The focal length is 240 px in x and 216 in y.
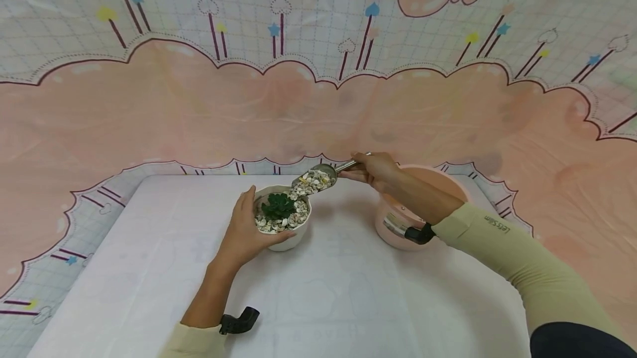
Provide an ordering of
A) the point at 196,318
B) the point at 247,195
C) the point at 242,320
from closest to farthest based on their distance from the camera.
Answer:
the point at 196,318
the point at 242,320
the point at 247,195

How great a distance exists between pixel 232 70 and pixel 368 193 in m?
0.470

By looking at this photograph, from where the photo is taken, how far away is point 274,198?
0.477 m

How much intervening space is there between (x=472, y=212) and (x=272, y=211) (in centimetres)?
34.2

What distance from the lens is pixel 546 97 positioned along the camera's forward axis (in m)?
0.529

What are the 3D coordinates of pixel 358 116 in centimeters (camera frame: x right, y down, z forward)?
(8.1, -16.8, 57.1)

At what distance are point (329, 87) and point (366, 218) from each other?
1.187ft

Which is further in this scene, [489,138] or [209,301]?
[489,138]

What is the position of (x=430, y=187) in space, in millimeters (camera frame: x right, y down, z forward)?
(173, 14, 388)

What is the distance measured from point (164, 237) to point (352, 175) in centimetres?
46.4

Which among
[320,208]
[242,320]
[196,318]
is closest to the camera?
[196,318]

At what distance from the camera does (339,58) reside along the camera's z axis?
0.446 m

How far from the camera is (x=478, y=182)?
75.7cm

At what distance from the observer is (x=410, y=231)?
1.444ft

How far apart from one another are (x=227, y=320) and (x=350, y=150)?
0.498 metres

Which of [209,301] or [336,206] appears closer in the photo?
[209,301]

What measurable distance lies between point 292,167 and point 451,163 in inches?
19.43

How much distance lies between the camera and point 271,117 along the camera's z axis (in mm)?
555

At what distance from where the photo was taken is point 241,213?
43.1 cm

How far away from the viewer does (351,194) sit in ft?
2.248

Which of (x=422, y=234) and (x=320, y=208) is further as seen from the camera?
(x=320, y=208)

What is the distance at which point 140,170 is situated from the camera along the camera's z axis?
2.074 ft

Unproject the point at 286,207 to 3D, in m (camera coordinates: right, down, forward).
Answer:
(-0.079, 0.062, 0.484)
